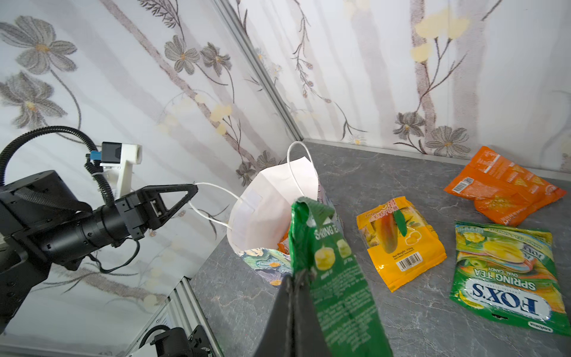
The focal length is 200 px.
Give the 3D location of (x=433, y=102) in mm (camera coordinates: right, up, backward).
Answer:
(358, 165, -504)

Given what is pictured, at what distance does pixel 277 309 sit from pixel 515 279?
469 millimetres

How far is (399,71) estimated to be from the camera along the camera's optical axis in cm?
50.0

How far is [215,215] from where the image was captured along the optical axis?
80.1cm

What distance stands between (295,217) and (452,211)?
0.527m

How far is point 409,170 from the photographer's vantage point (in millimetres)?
588

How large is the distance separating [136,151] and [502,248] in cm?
65.3

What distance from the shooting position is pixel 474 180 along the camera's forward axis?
45.0cm

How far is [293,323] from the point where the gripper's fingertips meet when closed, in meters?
0.022

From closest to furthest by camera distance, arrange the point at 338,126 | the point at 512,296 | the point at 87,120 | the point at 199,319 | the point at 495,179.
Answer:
the point at 512,296
the point at 495,179
the point at 87,120
the point at 199,319
the point at 338,126

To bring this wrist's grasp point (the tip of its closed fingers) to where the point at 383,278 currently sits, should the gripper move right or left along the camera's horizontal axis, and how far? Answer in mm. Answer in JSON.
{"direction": "right", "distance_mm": 191}

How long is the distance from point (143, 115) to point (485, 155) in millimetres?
899

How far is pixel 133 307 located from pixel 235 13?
98.5 cm

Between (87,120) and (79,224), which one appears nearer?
(79,224)

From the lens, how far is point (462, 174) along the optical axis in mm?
473

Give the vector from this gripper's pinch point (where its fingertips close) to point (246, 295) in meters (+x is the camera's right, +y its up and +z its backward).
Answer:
(-0.128, -0.284, -0.497)

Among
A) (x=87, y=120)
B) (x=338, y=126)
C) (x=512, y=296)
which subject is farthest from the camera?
(x=338, y=126)

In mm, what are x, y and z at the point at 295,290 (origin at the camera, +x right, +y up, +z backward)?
(2, -47, -86)

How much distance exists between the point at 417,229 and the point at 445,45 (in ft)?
1.174

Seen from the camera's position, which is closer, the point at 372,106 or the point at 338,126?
the point at 372,106

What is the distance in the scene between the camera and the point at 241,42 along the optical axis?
0.719 meters

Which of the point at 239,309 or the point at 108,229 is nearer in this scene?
the point at 108,229

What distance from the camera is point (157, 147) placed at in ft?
2.082

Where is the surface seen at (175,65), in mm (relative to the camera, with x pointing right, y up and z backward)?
(-355, 313, -623)

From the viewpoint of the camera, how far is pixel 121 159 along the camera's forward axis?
313 millimetres

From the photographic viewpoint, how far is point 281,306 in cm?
7.7

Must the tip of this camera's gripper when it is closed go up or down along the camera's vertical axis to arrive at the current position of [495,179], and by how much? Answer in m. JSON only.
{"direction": "up", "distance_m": 0.038}
